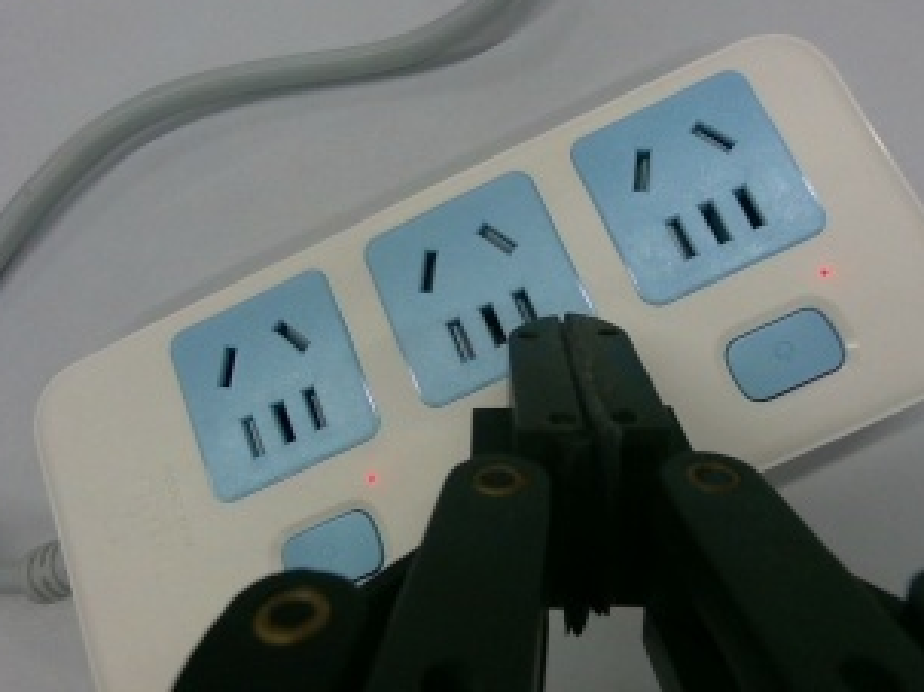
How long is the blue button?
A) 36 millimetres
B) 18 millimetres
B
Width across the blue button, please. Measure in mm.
11 millimetres
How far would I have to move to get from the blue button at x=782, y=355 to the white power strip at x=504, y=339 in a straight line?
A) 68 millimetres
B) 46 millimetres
B
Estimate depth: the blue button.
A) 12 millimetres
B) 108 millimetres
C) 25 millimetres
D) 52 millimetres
B
